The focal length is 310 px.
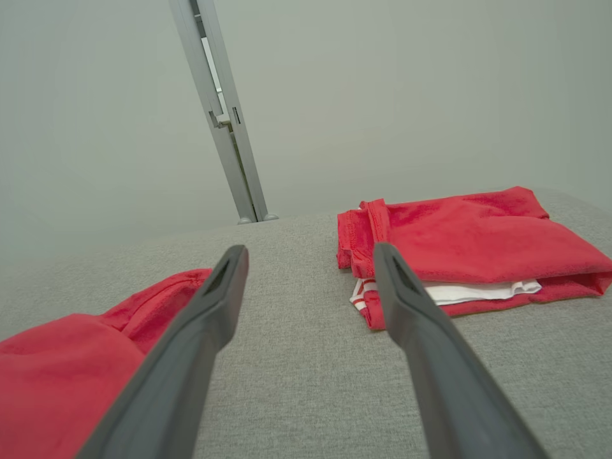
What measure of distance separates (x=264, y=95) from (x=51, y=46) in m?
0.460

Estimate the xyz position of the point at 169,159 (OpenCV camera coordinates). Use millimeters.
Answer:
(-325, -166, 739)

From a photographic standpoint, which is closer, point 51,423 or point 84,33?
point 51,423

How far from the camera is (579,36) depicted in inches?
22.87

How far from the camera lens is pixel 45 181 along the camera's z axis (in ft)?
2.547

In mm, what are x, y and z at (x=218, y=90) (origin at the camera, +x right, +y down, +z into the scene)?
(-186, -298, 667)

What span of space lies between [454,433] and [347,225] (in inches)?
11.67

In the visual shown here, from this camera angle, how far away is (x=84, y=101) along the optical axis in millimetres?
679

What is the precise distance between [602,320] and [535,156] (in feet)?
1.928

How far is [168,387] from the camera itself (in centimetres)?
6.2

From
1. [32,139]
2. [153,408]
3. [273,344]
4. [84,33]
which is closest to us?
[153,408]

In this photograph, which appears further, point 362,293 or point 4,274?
point 4,274

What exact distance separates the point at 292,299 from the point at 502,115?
0.632 meters

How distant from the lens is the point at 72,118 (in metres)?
0.698

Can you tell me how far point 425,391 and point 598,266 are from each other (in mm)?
276

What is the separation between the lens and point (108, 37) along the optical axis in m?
0.615

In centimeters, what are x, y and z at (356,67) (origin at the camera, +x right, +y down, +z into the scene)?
(10.2, -32.5, 62.7)

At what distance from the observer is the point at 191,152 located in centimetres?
72.8

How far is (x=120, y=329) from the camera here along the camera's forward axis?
0.253 m

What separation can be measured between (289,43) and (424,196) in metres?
0.450

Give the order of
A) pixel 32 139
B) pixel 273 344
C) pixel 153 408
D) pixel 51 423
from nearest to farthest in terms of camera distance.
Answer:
pixel 153 408
pixel 51 423
pixel 273 344
pixel 32 139

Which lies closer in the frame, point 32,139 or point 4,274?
point 4,274

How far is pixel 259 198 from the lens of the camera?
0.782 meters
